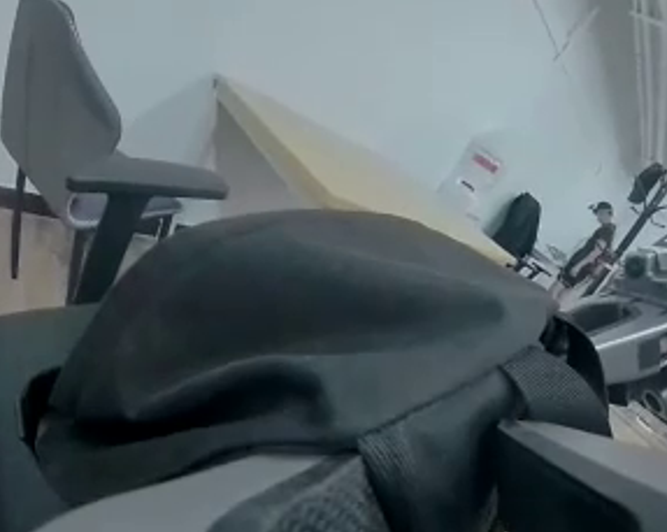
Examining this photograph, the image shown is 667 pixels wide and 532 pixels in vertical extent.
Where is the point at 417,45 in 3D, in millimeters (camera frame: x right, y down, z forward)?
(376, -1142, 1579)

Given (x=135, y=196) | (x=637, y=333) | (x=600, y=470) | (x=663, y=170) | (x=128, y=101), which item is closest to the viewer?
(x=600, y=470)

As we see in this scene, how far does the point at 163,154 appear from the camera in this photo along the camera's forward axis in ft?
4.615

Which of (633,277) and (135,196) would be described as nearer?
(633,277)

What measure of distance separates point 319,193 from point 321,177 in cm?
6.2

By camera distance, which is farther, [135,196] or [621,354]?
[135,196]

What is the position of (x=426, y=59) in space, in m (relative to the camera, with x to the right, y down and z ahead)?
(0.447, -1.117, 1.658)

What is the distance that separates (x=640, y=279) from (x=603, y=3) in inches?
129.87

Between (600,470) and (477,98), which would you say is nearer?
(600,470)

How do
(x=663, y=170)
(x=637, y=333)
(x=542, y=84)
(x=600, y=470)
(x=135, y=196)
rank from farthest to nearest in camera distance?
(x=542, y=84) > (x=663, y=170) > (x=135, y=196) > (x=637, y=333) > (x=600, y=470)

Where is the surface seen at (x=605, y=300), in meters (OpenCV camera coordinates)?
(0.198, 0.029, 0.208)

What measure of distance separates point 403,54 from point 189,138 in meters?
1.089

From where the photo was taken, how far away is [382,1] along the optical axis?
1359mm

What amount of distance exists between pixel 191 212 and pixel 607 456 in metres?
1.734

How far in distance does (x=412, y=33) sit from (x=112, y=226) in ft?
5.391

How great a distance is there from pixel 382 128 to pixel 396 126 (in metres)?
0.095

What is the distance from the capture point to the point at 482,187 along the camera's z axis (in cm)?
218.4

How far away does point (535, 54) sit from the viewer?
6.399 feet

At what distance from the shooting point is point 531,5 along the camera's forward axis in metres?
1.650

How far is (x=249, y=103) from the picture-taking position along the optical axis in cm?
107.4

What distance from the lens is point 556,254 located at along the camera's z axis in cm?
321.3

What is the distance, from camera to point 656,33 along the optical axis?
1619 millimetres

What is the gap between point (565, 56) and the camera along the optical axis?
81.52 inches
